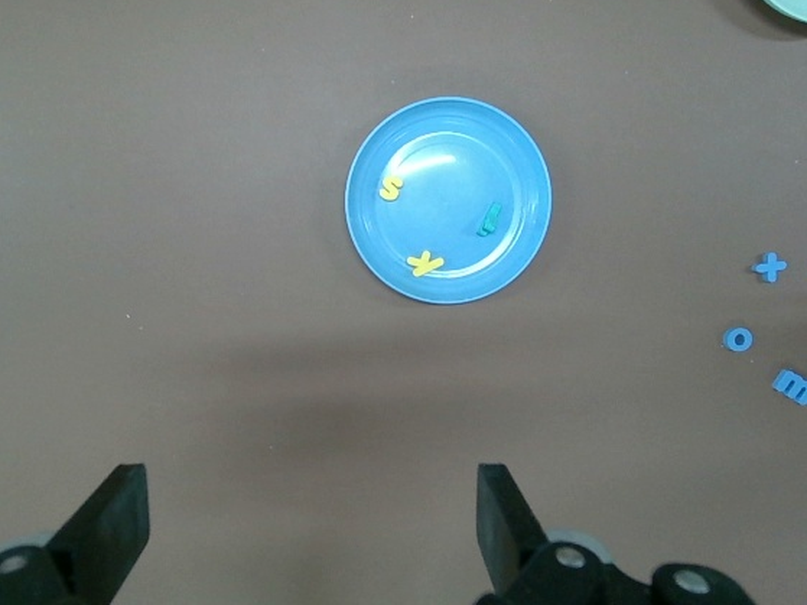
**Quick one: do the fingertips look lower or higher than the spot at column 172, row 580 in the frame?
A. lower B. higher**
B. higher

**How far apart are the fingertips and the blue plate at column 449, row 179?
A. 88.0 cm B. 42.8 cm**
B. 42.8 cm

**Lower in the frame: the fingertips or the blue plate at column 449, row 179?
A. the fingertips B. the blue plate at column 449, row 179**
A. the fingertips

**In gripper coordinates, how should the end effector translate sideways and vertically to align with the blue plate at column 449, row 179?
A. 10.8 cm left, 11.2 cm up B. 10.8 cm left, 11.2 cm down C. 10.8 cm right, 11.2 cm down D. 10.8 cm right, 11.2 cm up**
D. 10.8 cm right, 11.2 cm up

